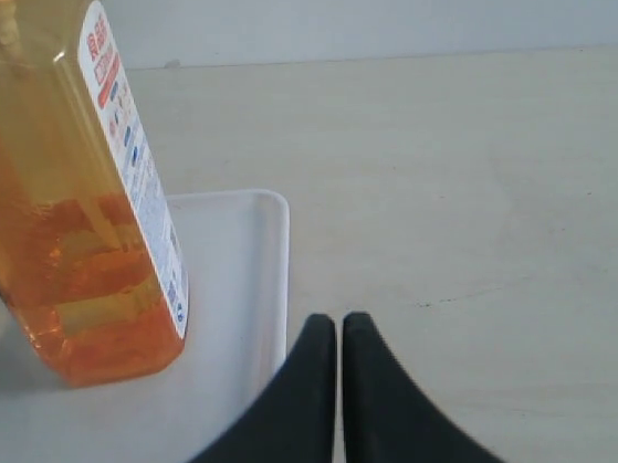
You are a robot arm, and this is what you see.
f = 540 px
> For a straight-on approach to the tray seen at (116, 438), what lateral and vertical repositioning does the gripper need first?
115 mm left, 139 mm down
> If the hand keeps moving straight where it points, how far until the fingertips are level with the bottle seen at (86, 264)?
131 mm
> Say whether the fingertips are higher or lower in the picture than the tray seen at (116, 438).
higher
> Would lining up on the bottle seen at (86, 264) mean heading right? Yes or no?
no
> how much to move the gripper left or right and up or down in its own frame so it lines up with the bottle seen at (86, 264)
117 mm left, 42 mm down
